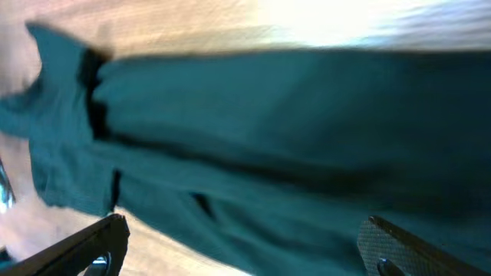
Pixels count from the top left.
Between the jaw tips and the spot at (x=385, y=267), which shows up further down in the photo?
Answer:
The spot at (x=385, y=267).
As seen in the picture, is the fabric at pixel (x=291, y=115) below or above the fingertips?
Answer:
Above.
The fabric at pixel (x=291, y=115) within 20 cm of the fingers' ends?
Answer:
Yep.
